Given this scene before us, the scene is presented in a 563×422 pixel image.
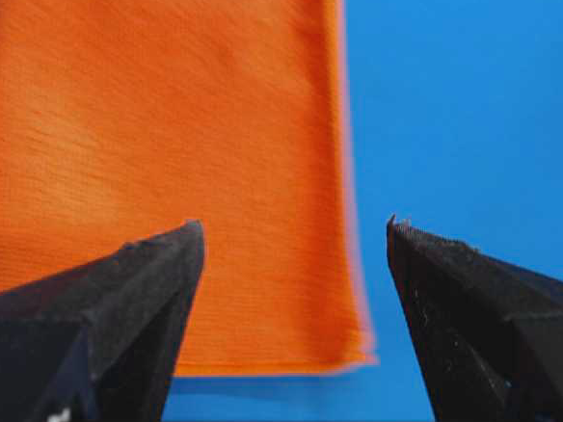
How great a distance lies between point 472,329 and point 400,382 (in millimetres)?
163

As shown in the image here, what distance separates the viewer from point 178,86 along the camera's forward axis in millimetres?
256

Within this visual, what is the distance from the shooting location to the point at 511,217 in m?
0.288

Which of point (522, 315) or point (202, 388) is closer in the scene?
point (522, 315)

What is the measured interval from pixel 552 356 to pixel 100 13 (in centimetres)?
23.1

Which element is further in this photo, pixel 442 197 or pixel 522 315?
pixel 442 197

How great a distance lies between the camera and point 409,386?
0.253m

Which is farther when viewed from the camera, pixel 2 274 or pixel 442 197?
pixel 442 197

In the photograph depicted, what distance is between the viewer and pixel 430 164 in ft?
0.927

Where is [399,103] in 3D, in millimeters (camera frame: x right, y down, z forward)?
(55, -50, 286)

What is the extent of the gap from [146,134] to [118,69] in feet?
0.097

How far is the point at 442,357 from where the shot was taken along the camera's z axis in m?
0.128

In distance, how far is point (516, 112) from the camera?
305 millimetres

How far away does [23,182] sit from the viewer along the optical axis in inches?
8.95

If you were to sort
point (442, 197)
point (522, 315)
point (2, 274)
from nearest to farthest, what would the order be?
point (522, 315)
point (2, 274)
point (442, 197)

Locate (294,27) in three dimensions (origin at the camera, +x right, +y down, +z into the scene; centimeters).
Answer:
(0.6, -8.3, 27.8)

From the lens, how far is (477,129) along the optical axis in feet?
0.969

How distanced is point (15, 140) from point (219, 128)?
7.9cm

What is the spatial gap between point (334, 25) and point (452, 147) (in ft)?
0.261

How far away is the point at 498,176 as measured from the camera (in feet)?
0.958

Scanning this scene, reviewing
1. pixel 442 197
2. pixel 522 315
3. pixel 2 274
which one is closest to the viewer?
pixel 522 315

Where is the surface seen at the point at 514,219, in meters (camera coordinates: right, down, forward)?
(0.109, 0.004, 0.288)
